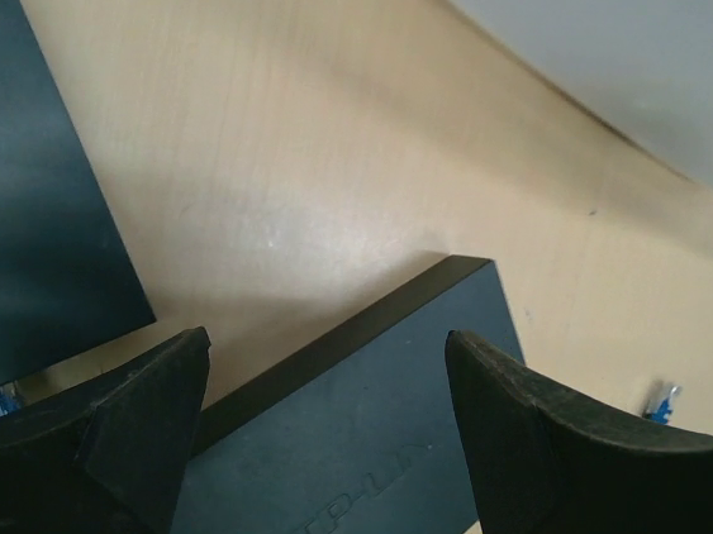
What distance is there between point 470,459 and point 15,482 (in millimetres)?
97

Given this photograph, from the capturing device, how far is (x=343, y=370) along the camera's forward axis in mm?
162

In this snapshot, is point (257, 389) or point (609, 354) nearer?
point (257, 389)

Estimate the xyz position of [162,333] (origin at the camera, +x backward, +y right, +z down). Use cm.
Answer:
(-15.6, -6.2, 2.1)

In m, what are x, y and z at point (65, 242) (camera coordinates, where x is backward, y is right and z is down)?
(-0.121, -0.072, -0.006)

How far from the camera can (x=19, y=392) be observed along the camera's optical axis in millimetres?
133

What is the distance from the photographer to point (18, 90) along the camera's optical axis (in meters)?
0.114

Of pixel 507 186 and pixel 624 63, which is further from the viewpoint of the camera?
pixel 507 186

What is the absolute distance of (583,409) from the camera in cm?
8.5

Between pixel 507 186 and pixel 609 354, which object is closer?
pixel 507 186

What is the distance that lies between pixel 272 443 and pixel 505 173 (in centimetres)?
15.1

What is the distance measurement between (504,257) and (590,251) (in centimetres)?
6.0

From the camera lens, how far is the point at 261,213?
0.169m

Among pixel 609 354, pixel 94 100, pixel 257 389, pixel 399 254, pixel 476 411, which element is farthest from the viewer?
pixel 609 354

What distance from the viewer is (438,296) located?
0.178 meters

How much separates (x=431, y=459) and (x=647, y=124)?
0.174 meters

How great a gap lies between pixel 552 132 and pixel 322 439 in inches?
6.84

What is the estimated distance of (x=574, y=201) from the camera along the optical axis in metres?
0.245

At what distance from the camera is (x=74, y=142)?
120 mm

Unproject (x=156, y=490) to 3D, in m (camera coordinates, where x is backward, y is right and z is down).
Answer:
(-0.107, -0.045, 0.050)

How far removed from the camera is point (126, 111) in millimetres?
146

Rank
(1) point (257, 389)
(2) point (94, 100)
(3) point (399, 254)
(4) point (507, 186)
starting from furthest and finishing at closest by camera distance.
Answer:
1. (4) point (507, 186)
2. (3) point (399, 254)
3. (1) point (257, 389)
4. (2) point (94, 100)

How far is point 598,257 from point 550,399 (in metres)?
0.193
